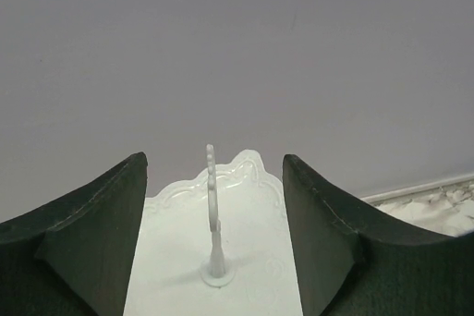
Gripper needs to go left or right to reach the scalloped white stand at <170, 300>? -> left
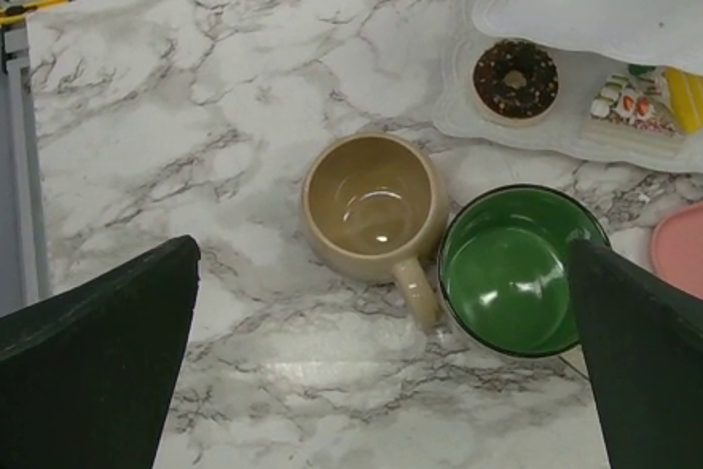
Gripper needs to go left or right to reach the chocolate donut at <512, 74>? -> right
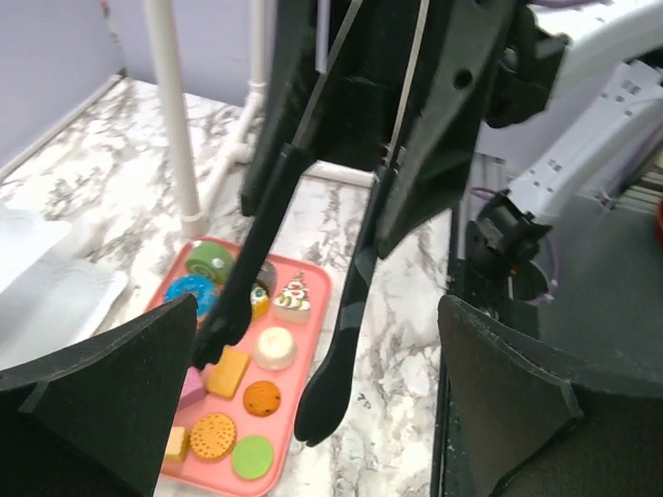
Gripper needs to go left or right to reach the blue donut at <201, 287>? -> left
